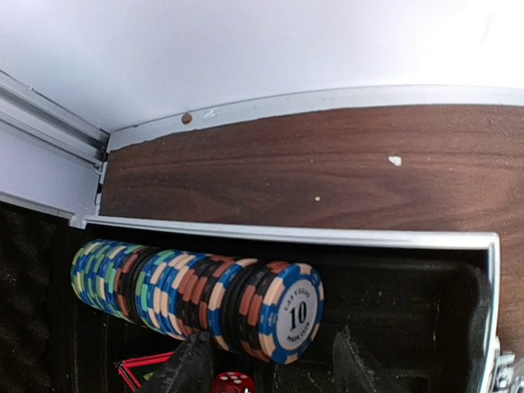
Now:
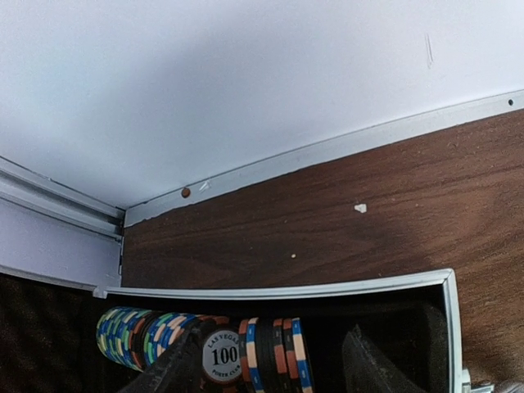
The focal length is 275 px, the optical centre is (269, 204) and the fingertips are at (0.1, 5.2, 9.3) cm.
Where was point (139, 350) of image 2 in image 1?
[128, 293]
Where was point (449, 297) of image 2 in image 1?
[493, 264]
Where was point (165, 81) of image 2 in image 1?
out of view
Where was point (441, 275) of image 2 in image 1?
[487, 239]
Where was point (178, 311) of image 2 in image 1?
[179, 248]
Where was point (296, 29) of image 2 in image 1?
out of view
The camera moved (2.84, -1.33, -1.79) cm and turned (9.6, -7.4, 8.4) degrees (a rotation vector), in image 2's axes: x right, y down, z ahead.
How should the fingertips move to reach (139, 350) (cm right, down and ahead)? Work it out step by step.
In image 1: (128, 293)
Lens distortion: too large to triangulate
Depth by eye: about 12.1 cm
Right of the camera: about -6.9 cm
Down from the camera: about 7.7 cm
Offset = (right, down, depth) - fingertips = (-6.9, 7.7, 12.1) - (0.1, 5.2, 9.3) = (-7.0, 2.5, 2.8) cm
Between the fingers? no
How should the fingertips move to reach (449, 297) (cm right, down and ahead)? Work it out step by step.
In image 1: (493, 264)
Lens distortion: too large to triangulate
Depth by eye: about 7.7 cm
Right of the camera: about 6.1 cm
Down from the camera: about 3.2 cm
Offset = (right, down, depth) - fingertips = (6.1, 3.2, 7.7) - (0.1, 5.2, 9.3) = (6.0, -2.0, -1.6) cm
Between the fingers? no
